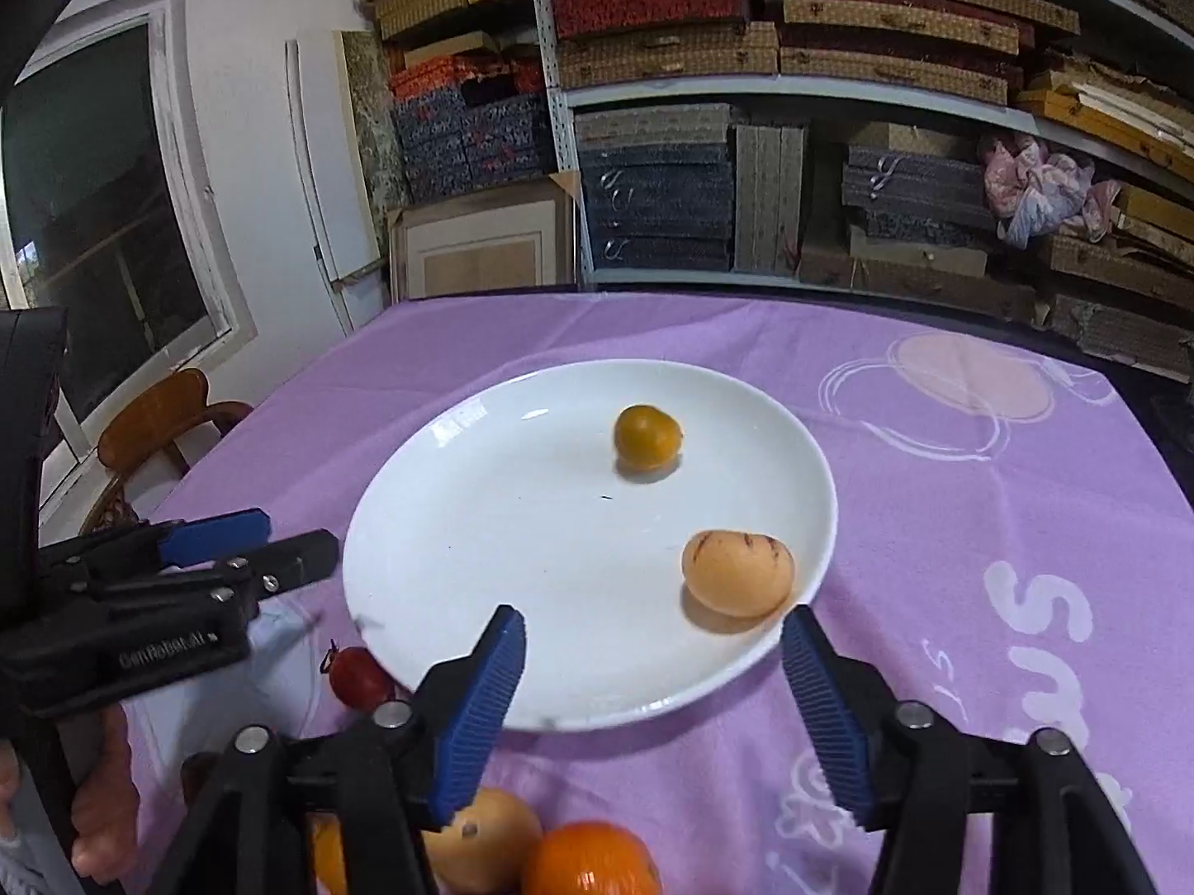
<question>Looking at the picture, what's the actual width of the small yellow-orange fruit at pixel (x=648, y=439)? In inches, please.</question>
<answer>approximately 1.5 inches</answer>
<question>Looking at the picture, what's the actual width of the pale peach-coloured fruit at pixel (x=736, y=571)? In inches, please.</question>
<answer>approximately 1.8 inches</answer>
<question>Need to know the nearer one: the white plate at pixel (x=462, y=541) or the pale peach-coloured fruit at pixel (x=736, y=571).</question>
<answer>the pale peach-coloured fruit</answer>
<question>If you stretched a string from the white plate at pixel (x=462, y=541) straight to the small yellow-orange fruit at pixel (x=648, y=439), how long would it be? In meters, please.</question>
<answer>approximately 0.119 meters</answer>
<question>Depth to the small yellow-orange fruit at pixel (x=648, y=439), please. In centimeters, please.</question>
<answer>approximately 28.2 centimeters</answer>
